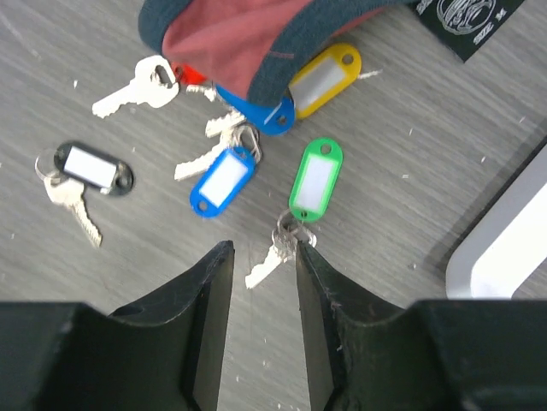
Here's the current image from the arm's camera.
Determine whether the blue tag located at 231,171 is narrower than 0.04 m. Yes.
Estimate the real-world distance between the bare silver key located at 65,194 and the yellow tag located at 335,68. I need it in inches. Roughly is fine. Looks like 7 in.
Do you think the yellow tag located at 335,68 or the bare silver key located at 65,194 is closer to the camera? The yellow tag, by the look of it.
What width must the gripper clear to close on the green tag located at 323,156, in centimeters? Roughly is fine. I'd estimate 2 cm.
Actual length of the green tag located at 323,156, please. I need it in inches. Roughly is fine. 2 in, roughly.
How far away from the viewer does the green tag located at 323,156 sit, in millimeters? It's 187 mm away.
